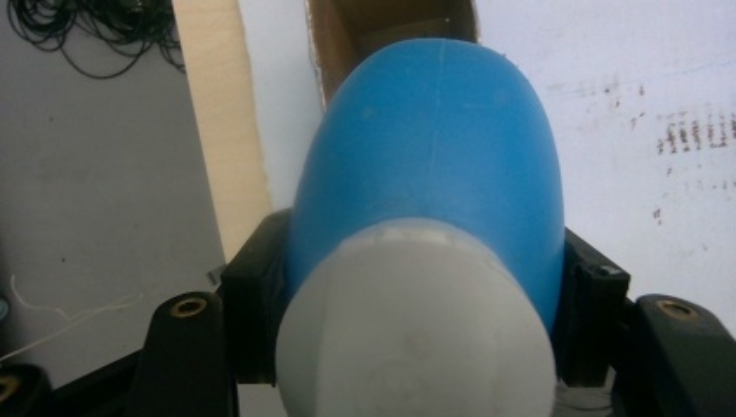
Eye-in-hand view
Input: Need depth of point (598, 240) from the camera. Use inches. Reply in plain English.
Output: Approximately 15.8 inches.
Input: what is distance between point (596, 35) and the white cap @ (417, 339)
Use inches. Reply in plain English.
Output: It comes to 16.7 inches.
Input: Between the white cap @ (417, 339) and point (512, 51), how much farther out is the latter? Use inches. Reply in plain English.
Output: 12.8 inches more distance.
Input: I want to know how far point (146, 131) is from the camera. Use inches. Reply in plain English.
Output: 45.1 inches from the camera.
Input: Quick one: point (596, 35) or point (110, 264), which is farther out from the camera? Reply in plain English.
Output: Point (110, 264) is deeper.
Input: Is it point (283, 205) or point (191, 120) that's farther from the camera? Reply in plain English.
Output: Point (191, 120) is more distant.
Input: dist point (146, 131) to point (598, 240)? Use inches. Reply in plain English.
Output: Roughly 47.9 inches.
